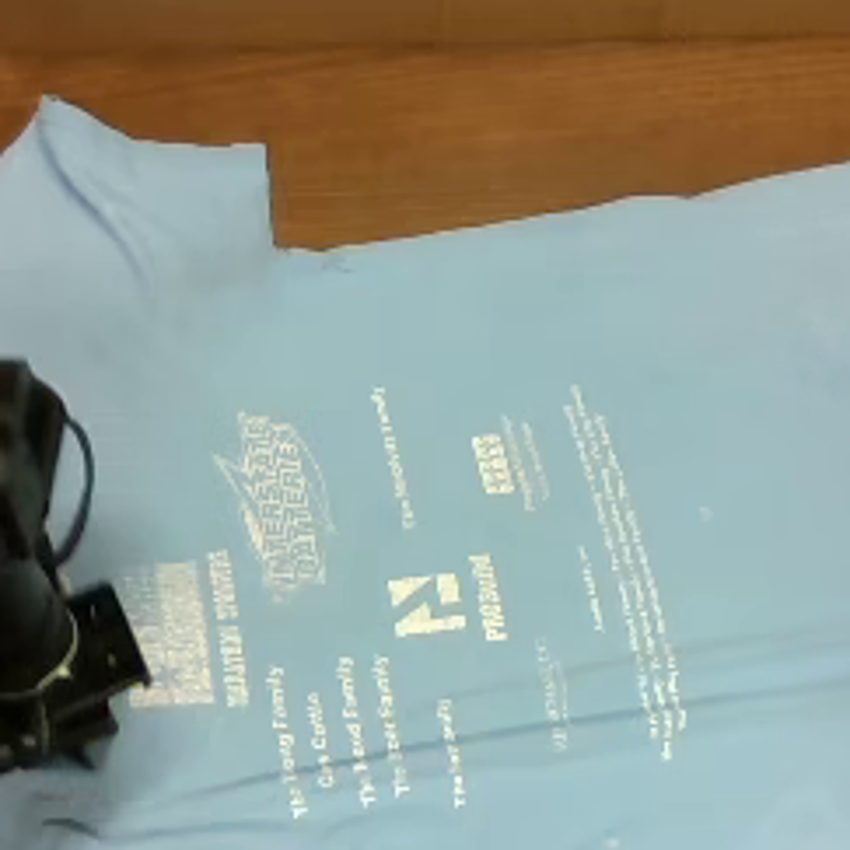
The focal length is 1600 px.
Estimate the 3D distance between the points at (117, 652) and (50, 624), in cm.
5.2
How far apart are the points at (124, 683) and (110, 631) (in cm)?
3.2
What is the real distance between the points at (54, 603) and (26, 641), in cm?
2.4
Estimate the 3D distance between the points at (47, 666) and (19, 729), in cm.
4.0
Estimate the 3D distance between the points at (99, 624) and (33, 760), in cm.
7.3
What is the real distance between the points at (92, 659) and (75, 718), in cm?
3.2
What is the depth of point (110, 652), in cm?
77.0
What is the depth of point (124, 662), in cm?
76.5
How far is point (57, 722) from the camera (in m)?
0.76
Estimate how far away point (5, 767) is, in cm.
76.4
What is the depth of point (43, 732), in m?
0.76
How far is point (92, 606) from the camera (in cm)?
78.6
